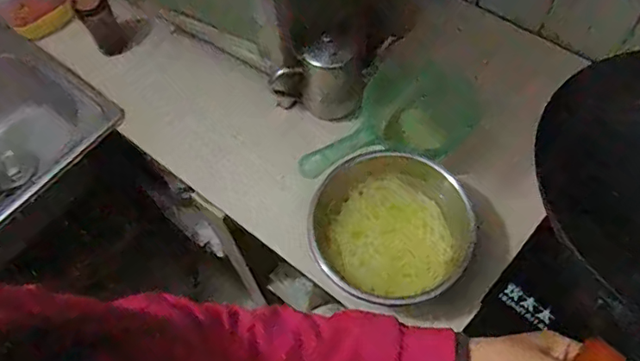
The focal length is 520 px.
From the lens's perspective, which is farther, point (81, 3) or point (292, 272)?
point (292, 272)

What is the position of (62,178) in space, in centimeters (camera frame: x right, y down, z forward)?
(-44.3, -0.4, 88.9)

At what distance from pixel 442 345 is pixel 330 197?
1.153 feet

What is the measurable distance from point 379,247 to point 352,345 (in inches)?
12.78

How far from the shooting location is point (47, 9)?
929 mm

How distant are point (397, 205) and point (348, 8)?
0.294 metres

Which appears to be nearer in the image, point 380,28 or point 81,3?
point 380,28

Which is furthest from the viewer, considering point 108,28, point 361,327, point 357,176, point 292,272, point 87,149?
point 292,272

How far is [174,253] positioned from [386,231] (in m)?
0.582

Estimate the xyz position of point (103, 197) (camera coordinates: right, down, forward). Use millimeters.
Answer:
(-407, 32, 974)

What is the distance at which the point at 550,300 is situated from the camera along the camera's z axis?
0.603 m

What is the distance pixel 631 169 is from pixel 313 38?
450 mm

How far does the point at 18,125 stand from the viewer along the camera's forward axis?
95.4 cm

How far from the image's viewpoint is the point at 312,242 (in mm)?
714

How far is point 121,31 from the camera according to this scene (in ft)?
3.228

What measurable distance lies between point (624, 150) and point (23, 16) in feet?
3.181

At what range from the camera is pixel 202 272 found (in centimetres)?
117.5

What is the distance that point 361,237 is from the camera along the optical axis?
72.3 cm

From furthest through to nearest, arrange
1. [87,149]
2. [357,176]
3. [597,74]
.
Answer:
[87,149], [357,176], [597,74]

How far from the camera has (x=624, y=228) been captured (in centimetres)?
59.6

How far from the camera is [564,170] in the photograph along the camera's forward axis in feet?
2.004

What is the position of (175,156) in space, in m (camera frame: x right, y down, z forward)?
(-0.266, -0.044, 0.952)

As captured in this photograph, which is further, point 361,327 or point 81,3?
point 81,3
